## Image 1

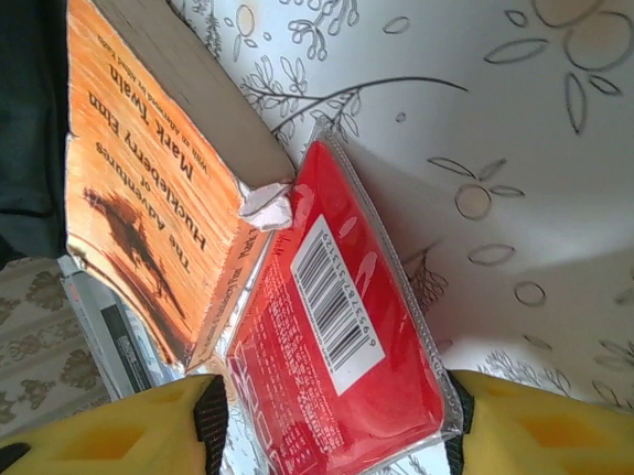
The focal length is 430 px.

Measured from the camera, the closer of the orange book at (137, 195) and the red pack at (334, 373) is the red pack.
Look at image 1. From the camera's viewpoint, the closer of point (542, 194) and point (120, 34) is point (542, 194).
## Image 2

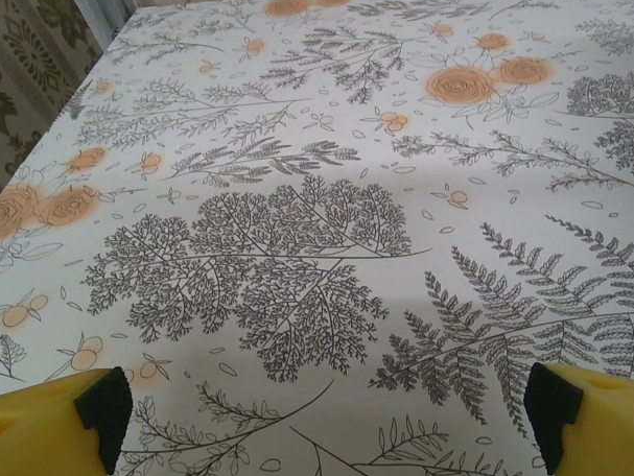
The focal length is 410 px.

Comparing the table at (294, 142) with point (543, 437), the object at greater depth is the table at (294, 142).
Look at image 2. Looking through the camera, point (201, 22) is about 34.7 centimetres away.
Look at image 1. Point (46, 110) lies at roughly 25.6 centimetres from the camera.
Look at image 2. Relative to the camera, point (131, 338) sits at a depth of 17.3 centimetres.
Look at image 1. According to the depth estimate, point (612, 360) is 8.1 centimetres from the camera.
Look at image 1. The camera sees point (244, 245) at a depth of 15.1 centimetres.
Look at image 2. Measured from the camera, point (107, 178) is 23.8 centimetres away.
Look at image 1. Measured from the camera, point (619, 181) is 7.0 centimetres away.
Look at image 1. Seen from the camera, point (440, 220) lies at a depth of 10.0 centimetres.
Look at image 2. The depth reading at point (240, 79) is 28.5 centimetres.
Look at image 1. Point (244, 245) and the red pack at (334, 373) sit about 5.7 centimetres from each other.
